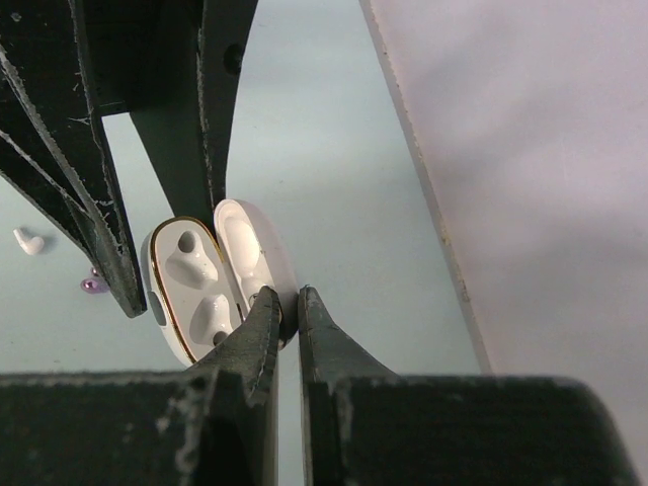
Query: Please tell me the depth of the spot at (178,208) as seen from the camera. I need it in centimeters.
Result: 16.4 cm
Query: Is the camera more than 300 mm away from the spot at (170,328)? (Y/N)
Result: N
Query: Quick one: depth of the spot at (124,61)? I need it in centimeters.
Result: 14.5 cm
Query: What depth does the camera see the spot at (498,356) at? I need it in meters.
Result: 0.608 m
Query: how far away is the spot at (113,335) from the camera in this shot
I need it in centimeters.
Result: 41.0 cm
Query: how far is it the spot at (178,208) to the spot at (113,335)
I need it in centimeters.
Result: 30.6 cm
